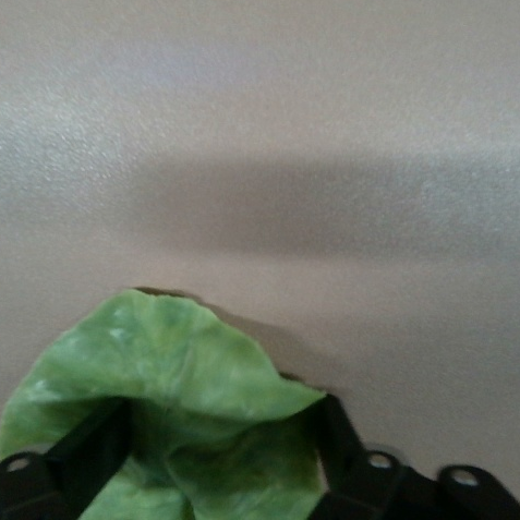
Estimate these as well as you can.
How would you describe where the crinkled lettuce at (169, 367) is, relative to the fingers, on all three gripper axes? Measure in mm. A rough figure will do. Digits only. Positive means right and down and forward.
-13, -34, -34

